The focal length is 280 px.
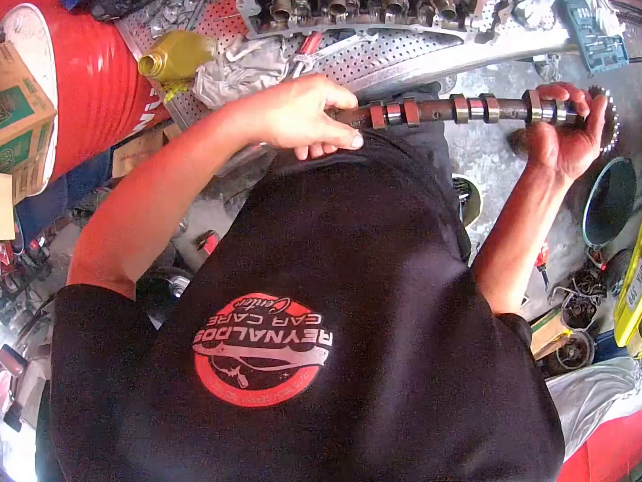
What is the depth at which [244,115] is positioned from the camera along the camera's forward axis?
21.1 cm

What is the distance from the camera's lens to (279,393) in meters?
0.122

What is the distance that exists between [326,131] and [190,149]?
0.121 m

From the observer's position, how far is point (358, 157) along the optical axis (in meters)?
0.297

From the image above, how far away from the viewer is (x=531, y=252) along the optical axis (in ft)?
0.854

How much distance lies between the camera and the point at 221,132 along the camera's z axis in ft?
0.688

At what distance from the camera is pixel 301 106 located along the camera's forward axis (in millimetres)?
221

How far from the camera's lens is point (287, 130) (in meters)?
0.229

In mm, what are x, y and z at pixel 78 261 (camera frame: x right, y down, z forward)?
(-233, 19, 191)

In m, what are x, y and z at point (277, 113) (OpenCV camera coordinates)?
(-0.036, -0.110, 0.220)

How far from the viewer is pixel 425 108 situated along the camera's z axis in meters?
0.236

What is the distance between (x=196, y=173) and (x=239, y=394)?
18.8 cm

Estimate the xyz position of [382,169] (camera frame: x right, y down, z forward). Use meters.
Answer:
(0.067, -0.077, 0.287)

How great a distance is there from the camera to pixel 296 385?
126 millimetres
